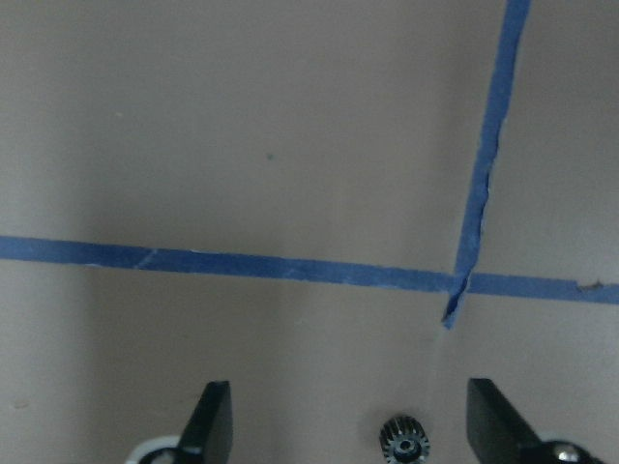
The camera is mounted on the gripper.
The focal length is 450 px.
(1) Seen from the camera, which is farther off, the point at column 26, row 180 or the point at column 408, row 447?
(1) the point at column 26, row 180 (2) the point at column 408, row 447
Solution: (2) the point at column 408, row 447
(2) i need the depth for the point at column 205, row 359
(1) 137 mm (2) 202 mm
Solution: (2) 202 mm
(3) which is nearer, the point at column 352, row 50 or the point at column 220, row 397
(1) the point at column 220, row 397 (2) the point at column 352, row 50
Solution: (1) the point at column 220, row 397
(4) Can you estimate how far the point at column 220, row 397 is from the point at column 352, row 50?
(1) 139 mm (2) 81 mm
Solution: (1) 139 mm
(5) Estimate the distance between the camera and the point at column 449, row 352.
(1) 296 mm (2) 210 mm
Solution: (2) 210 mm
